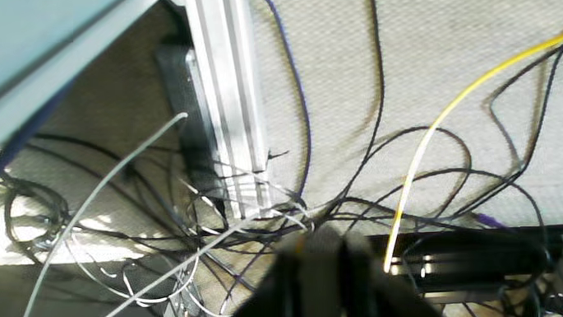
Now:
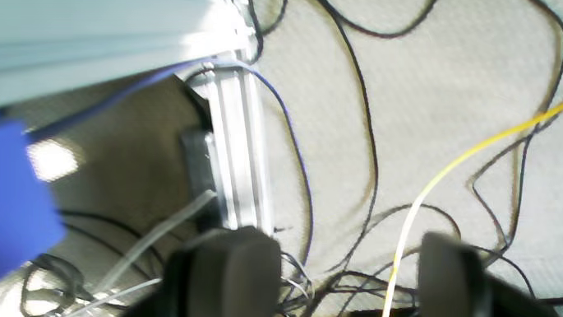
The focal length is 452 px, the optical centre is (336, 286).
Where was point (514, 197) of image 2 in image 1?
[534, 118]
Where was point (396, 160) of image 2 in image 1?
[406, 76]
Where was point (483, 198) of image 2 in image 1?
[500, 120]
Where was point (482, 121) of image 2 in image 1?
[509, 30]
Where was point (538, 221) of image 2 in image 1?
[558, 145]
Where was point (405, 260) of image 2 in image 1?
[410, 186]
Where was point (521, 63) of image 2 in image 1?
out of view
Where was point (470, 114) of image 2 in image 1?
[495, 22]
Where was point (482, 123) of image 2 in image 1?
[508, 33]
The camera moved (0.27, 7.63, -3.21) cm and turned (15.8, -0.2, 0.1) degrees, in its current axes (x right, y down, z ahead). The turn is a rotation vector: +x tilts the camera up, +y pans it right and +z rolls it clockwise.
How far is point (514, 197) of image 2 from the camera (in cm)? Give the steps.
In image 1: (534, 118)
Lens distortion: small
Without the rotation = (534, 118) rotated by (-15.8, 0.2, -0.1) degrees = (524, 249)
Shift in y = 249 - 197 = 52 px
Pixels from centre = 249 - 286 = -37 px
Depth = (focal length · move down - pixels from centre · move ahead) / shift = (452 · 7.63 - (-37) · (-3.21)) / 52 = (3448.76 - 118.77) / 52 = 3329.99 / 52 = 64.0 cm
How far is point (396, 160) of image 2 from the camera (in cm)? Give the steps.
In image 1: (406, 76)
Lens distortion: small
Without the rotation = (406, 76) rotated by (-15.8, 0.2, -0.1) degrees = (402, 213)
Shift in y = 213 - 160 = 53 px
Pixels from centre = 213 - 286 = -73 px
Depth = (focal length · move down - pixels from centre · move ahead) / shift = (452 · 7.63 - (-73) · (-3.21)) / 53 = (3448.76 - 234.33) / 53 = 3214.43 / 53 = 60.6 cm
